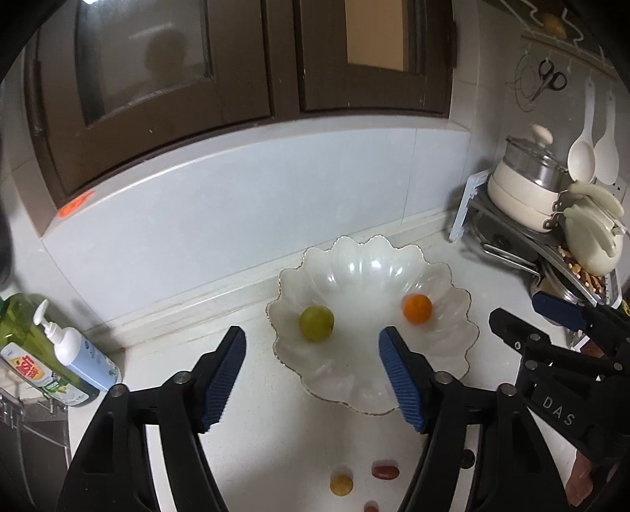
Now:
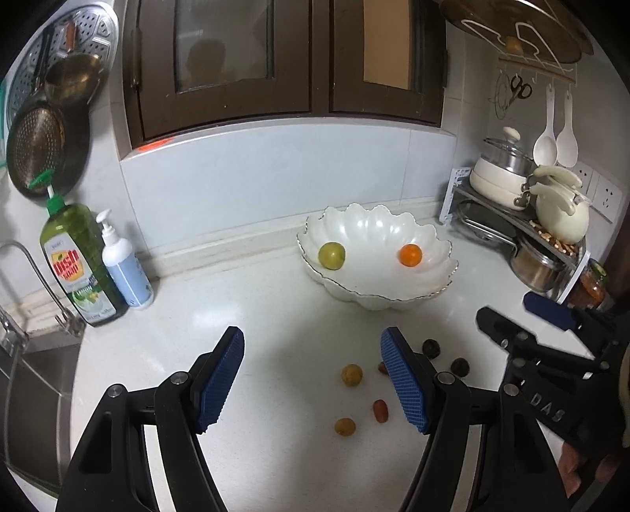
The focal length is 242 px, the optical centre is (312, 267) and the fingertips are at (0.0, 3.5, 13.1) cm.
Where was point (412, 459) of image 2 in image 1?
out of view
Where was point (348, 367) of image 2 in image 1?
[338, 477]
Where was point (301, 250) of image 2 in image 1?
[273, 327]
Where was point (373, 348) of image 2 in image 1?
[368, 448]
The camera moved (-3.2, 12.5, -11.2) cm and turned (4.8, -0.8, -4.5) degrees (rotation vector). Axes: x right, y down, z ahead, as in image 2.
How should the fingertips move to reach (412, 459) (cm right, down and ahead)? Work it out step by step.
Match in image 1: out of view, so can't triangulate
Depth: about 19.2 cm
Right of the camera: about 11.4 cm
Down from the camera: about 21.9 cm
From the fingertips = (right, down, depth) - fingertips = (11.4, 21.9, 19.2) - (0.0, 3.5, 13.1) = (11.4, 18.4, 6.1) cm
Is that point where the fingertips would close? no
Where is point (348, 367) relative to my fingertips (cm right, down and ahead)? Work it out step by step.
Match in image 1: (338, 477)
Lens distortion: too large to triangulate
Depth: about 27.6 cm
Right of the camera: about 4.5 cm
Down from the camera: about 12.2 cm
From the fingertips = (right, down, depth) - fingertips = (4.5, 12.2, 27.6) - (0.0, 3.5, 13.1) = (4.5, 8.7, 14.5) cm
Is that point where the fingertips would close? no
